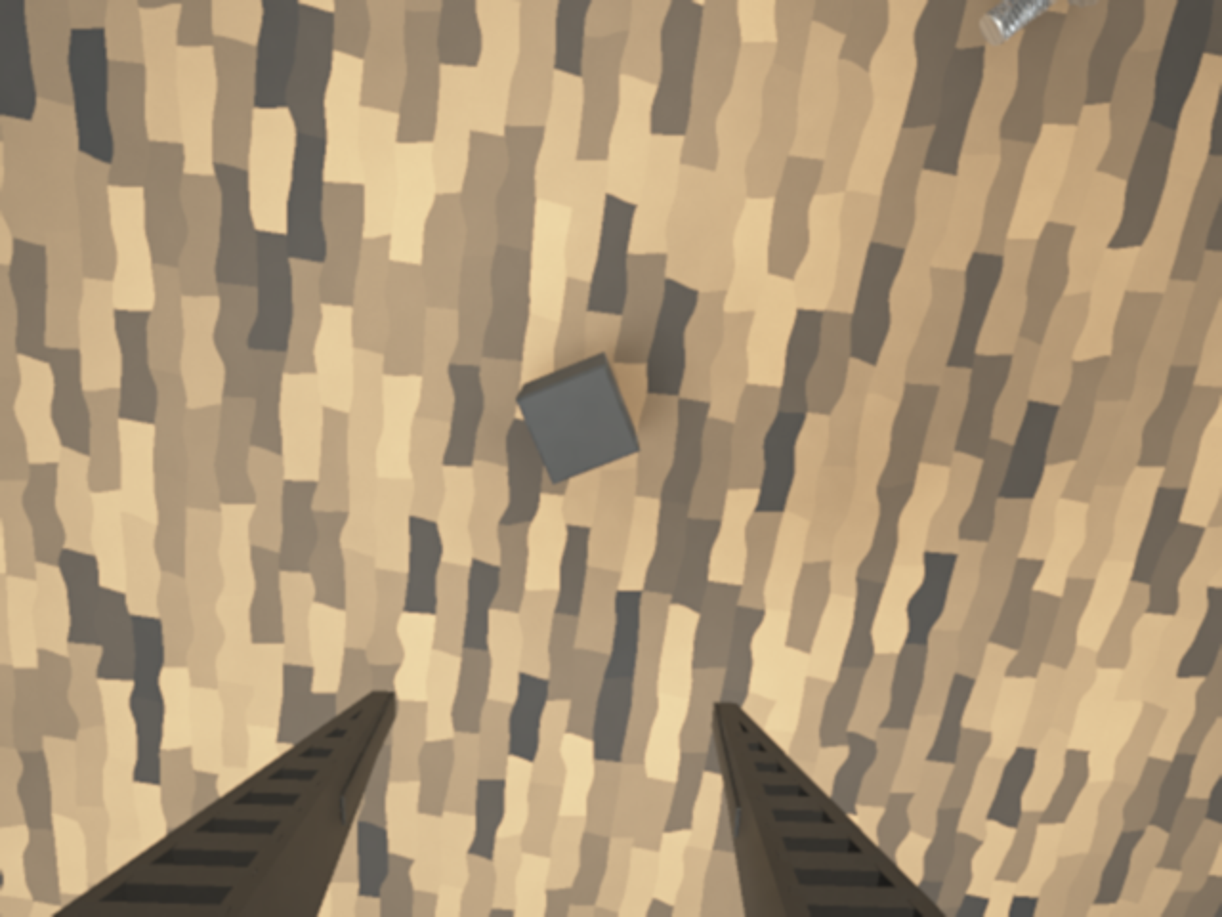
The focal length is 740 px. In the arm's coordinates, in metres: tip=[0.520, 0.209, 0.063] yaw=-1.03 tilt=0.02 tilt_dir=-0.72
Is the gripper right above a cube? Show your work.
Cube: pixel (577, 419)
Where the gripper would land: (563, 604)
Gap right in the image ≈ 0.003 m
Gap up in the image ≈ 0.061 m
Image right, in the arm's axes = (cos(yaw), sin(yaw)) = (cos(-1.03), sin(-1.03)) = (0.515, -0.857)
Image up, in the arm's axes = (-sin(yaw), cos(yaw)) = (0.857, 0.515)
Move = gap right * image right + gap up * image up = 0.003 * (0.515, -0.857) + 0.061 * (0.857, 0.515) = (0.054, 0.029) m
Goal = tip + move = (0.520, 0.209) + (0.054, 0.029) = (0.574, 0.238) m
Length of the move = sqrt(0.054^2 + 0.029^2) = 0.061 m
Lined up (within 0.02 m)? 0.061 >= 0.02, so no
